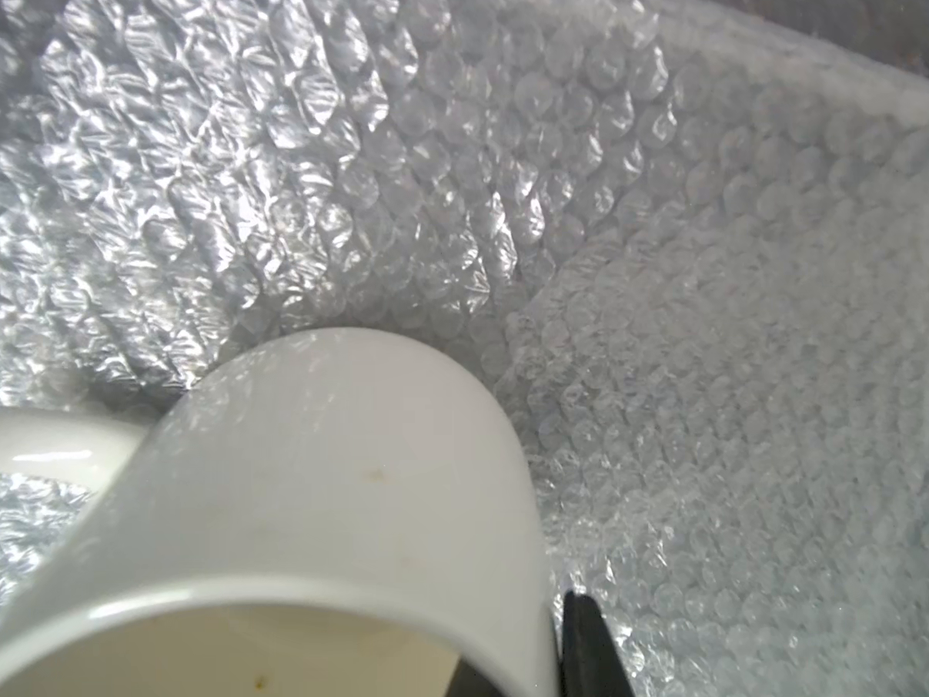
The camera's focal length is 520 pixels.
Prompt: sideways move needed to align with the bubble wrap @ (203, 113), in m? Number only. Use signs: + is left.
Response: 0.081

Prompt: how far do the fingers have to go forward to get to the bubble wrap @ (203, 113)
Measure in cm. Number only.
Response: 6.9

